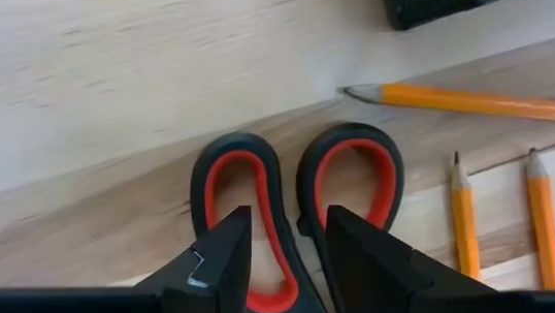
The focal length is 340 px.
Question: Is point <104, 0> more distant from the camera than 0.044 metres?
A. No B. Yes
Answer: B.

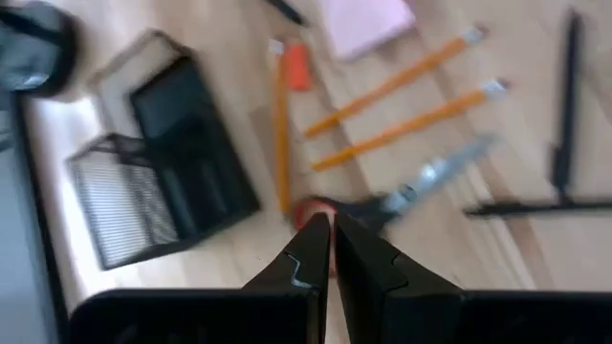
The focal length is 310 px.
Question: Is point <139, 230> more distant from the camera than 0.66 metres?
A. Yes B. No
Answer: B.

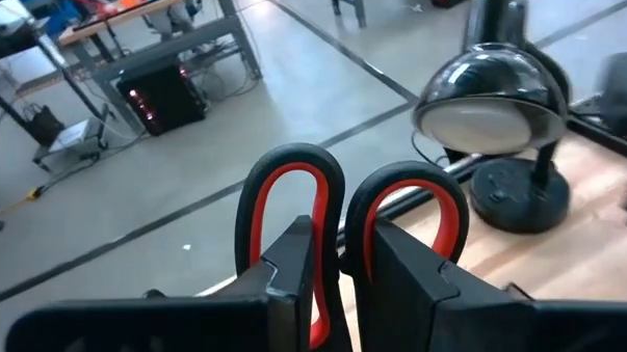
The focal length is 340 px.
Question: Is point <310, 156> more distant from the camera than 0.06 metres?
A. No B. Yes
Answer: B.

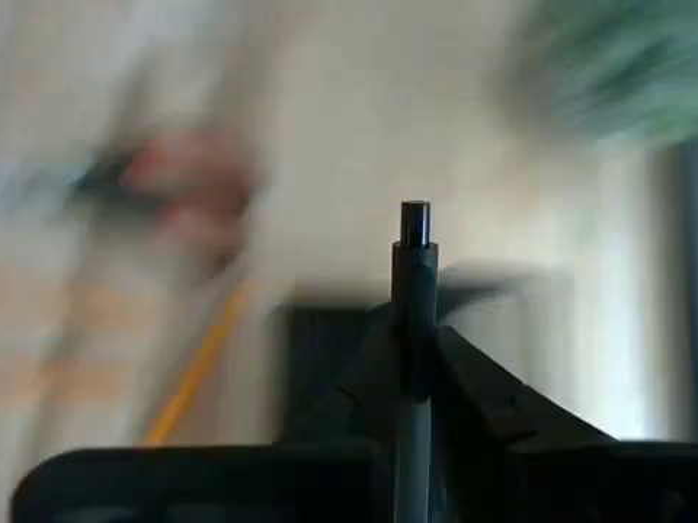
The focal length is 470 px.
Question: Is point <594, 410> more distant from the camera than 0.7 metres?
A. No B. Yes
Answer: A.

